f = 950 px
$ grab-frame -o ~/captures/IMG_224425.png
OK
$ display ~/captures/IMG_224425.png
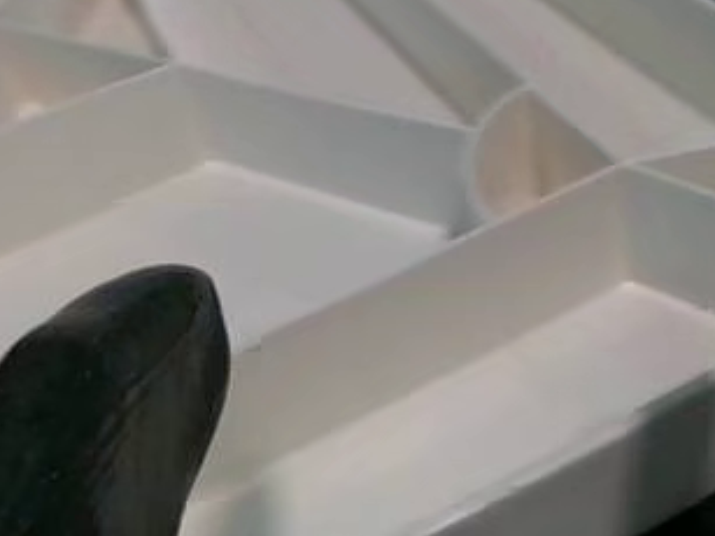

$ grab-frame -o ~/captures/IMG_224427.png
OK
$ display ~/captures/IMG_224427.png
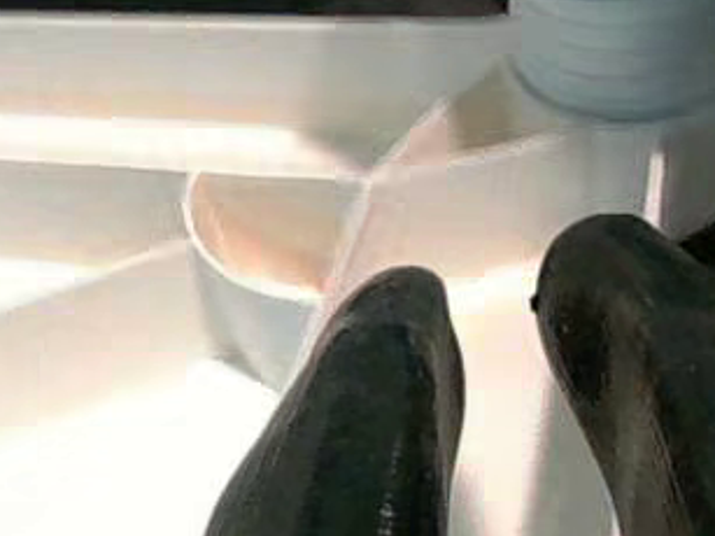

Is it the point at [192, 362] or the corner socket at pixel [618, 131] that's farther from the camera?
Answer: point at [192, 362]
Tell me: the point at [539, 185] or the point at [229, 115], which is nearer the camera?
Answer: point at [539, 185]
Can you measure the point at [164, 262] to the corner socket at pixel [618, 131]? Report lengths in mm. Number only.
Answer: 86
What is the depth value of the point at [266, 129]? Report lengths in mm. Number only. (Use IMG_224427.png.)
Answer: 214
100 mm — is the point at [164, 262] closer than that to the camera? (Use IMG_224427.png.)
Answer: no
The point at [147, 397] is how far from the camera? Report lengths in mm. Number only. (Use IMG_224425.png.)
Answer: 82
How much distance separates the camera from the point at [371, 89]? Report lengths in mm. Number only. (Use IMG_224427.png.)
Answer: 203
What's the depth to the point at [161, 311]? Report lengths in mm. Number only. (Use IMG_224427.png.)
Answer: 181
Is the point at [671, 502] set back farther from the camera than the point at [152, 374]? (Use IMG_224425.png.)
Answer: yes
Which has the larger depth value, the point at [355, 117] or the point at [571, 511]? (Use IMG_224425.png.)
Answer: point at [355, 117]
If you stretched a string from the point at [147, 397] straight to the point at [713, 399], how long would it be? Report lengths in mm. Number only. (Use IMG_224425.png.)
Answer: 85
